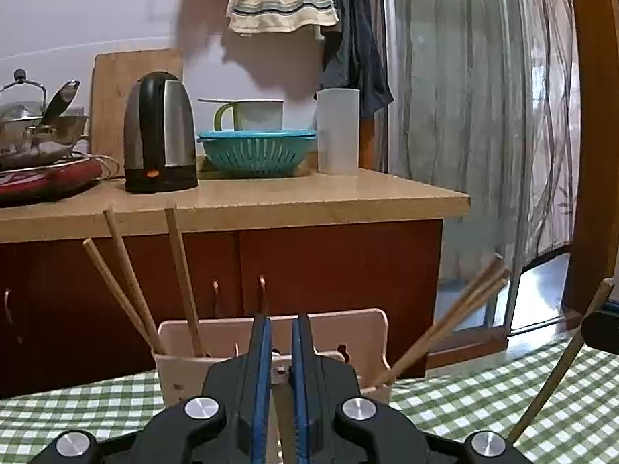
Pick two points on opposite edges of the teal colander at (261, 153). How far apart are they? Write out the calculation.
Real size ≈ 22.9 cm
Endpoints: (206, 153), (306, 153)
Size in the image = 306 − 206 = 100 px
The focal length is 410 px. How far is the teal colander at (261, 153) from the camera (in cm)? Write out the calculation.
Distance from the camera = focal length × real size ÷ size in the image = 410 × 22.9 ÷ 100 = 93.9 cm
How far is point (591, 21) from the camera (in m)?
1.468
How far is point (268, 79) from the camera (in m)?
1.135
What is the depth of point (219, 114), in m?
0.925
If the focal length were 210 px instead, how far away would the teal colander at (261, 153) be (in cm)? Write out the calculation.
Distance from the camera = focal length × real size ÷ size in the image = 210 × 22.9 ÷ 100 = 48.1 cm
